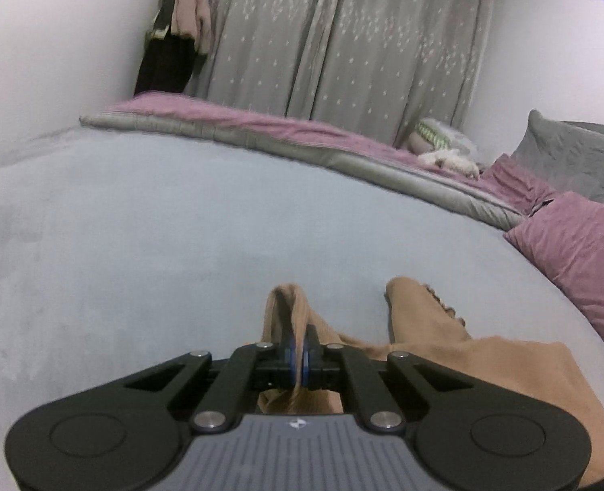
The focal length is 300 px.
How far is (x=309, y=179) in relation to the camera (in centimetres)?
80.5

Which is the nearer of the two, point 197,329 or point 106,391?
point 106,391

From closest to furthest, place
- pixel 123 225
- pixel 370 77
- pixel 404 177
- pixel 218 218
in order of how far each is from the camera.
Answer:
pixel 123 225
pixel 218 218
pixel 404 177
pixel 370 77

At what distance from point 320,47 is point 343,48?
0.179 meters

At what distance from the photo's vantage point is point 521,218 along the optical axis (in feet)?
3.111

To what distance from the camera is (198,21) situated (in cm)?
176.4

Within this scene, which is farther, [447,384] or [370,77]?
[370,77]

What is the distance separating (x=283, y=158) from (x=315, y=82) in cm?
150.8

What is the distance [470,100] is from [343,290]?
2.646m

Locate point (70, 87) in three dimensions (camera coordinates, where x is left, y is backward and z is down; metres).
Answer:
(1.361, -1.187, -0.963)

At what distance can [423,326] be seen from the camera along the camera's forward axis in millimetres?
291

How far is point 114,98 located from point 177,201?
6.363 ft

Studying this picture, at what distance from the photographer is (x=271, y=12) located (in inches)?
72.30

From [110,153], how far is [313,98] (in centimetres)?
183.2

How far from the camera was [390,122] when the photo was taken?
7.236 feet

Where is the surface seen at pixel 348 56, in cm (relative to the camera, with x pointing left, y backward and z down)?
(-36.5, -199.4, -148.8)

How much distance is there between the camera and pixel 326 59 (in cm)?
201.4

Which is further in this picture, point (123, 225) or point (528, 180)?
point (528, 180)

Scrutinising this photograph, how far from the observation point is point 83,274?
0.895ft

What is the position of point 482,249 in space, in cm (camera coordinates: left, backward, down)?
(-47.9, -69.4, 0.5)

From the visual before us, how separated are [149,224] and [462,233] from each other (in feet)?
2.518

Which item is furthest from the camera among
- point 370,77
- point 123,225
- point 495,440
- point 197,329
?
point 370,77

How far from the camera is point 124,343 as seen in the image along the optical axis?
0.720 ft
